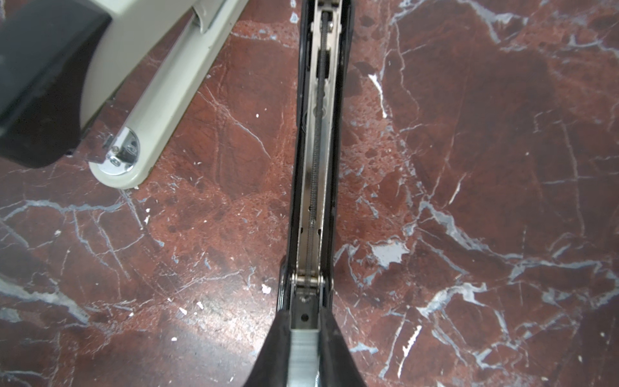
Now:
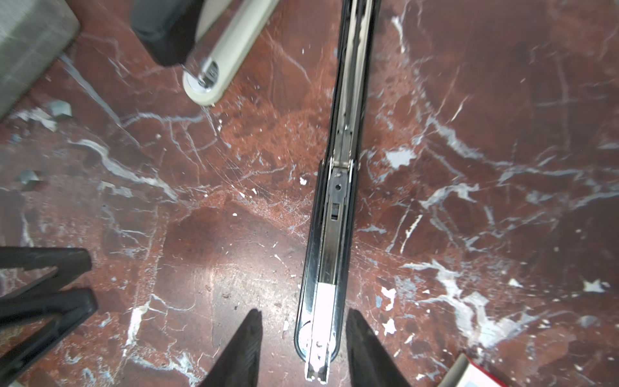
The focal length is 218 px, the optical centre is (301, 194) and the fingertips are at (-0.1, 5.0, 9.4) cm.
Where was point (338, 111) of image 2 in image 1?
[301, 202]
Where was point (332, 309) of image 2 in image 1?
out of view
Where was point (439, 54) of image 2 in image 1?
[429, 121]
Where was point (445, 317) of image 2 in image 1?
out of view
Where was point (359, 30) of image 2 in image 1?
[322, 97]
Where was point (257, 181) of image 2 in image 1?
[204, 291]
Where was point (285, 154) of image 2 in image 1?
[241, 254]
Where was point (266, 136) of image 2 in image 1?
[213, 229]
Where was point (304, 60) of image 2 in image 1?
[259, 127]
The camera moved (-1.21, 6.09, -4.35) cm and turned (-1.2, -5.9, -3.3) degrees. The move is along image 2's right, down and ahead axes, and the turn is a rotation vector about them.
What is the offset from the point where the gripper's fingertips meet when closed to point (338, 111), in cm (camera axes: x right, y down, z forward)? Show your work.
Match in image 1: (301, 202)
Lens distortion: small
Corrected for the turn = (301, 202) rotated by (1.2, 5.9, 3.3) degrees = (323, 198)
Parallax in y = 198 - 111 = 87 px
Pixels from centre = 198 - 194 = 4 px
Depth = (focal length × move down - pixels from centre × move ahead) / parallax = (218 × 6.09 - 4 × (-4.35)) / 87 = (1327.62 - (-17.4)) / 87 = 1345.02 / 87 = 15.5 cm
Right of the camera ≈ 2.7 cm
Down from the camera ≈ -5.6 cm
Offset = (right, down, depth) - fingertips = (2.7, -5.6, 15.5) - (-0.1, 5.0, 9.4) = (2.8, -10.6, 6.1) cm
Between the fingers? no
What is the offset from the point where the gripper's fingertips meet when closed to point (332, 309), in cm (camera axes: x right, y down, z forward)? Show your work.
Match in image 1: out of view, so can't triangulate
Depth by eye ≈ 14.5 cm
Right of the camera ≈ 2.0 cm
Down from the camera ≈ 7.1 cm
Offset = (right, down, depth) - fingertips = (2.0, 7.1, 14.5) - (-0.1, 5.0, 9.4) = (2.1, 2.1, 5.1) cm
Between the fingers? no
